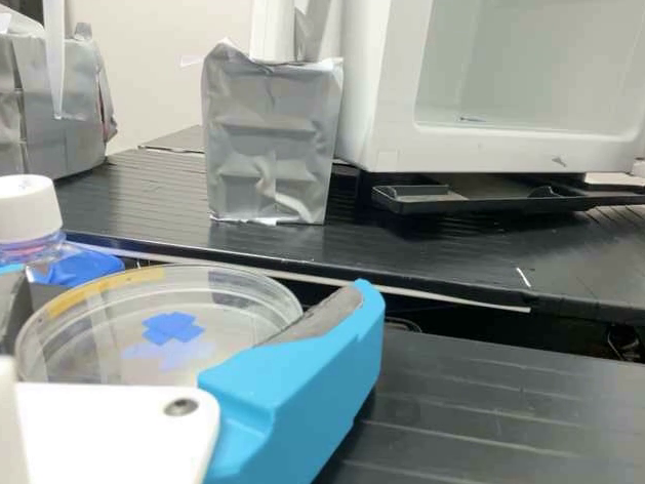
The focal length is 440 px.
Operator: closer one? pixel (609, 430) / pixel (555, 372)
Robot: pixel (609, 430)
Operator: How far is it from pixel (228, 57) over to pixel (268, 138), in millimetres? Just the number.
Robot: 57
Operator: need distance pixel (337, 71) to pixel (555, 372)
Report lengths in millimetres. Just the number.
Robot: 224
